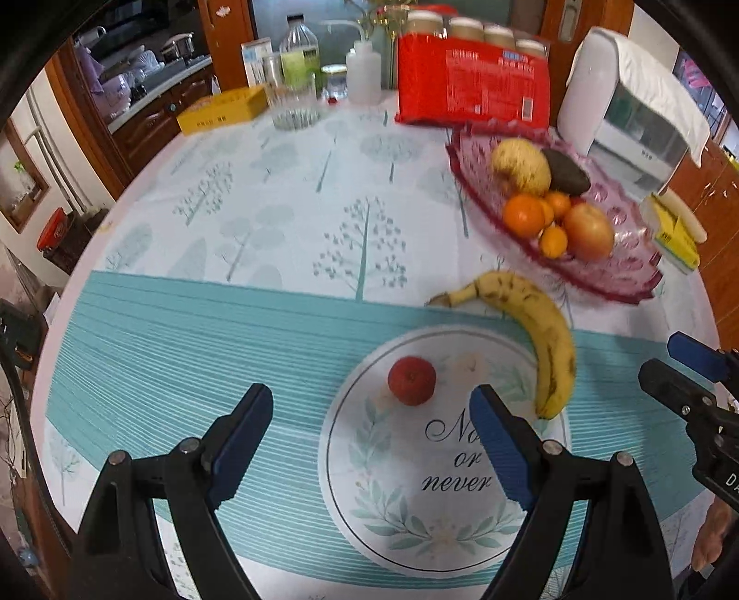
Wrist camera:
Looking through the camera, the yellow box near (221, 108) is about 37.9 cm away.
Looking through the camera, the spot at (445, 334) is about 22.3 cm away.
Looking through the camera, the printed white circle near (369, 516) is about 16.2 cm away.
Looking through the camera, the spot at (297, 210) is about 28.7 cm away.
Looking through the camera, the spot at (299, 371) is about 21.0 cm away.
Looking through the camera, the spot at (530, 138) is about 28.2 cm away.
